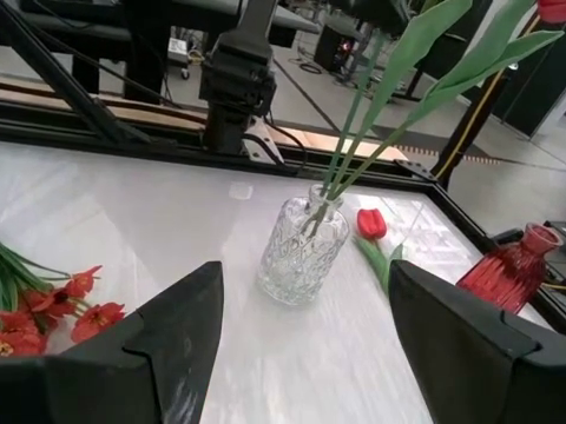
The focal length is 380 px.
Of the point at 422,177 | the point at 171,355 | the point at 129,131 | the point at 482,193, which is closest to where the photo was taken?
the point at 171,355

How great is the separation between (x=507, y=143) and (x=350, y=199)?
4944 millimetres

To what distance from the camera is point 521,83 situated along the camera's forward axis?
16.258ft

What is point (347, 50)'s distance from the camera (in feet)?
15.33

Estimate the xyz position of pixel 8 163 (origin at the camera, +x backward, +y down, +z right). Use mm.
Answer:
(-395, -52, -293)

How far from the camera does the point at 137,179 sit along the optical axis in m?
0.45

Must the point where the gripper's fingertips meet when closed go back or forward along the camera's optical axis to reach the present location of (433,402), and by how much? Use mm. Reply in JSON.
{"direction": "back", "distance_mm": 26}

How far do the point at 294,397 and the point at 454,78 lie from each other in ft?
0.81

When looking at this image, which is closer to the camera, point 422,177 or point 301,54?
point 422,177

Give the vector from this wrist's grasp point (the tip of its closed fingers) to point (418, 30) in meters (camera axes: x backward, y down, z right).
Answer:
(-0.094, -0.116, 0.064)

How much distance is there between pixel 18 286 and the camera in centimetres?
26.3

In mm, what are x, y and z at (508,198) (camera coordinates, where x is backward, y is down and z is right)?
(-3224, -114, 1884)

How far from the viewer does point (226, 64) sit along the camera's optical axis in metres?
0.45

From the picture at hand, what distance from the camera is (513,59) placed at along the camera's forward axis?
0.752 ft

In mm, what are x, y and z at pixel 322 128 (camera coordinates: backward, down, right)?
(-3169, -688, 323)

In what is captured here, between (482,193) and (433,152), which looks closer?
(482,193)

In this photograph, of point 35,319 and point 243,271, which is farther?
point 243,271

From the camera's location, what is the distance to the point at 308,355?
12.73 inches

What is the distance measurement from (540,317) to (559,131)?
5.76 m

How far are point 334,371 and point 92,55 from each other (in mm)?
659

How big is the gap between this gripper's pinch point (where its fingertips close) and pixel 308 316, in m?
0.26

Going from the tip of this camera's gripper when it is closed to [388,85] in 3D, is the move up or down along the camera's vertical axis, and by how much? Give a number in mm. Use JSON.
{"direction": "up", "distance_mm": 95}

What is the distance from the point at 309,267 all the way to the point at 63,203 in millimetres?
253

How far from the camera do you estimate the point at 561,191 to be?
3827 millimetres

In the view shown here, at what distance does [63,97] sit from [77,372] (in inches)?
17.93

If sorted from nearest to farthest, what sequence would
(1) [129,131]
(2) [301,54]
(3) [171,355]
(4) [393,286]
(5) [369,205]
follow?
(3) [171,355]
(4) [393,286]
(1) [129,131]
(5) [369,205]
(2) [301,54]

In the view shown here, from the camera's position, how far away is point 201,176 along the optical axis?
1.622 feet
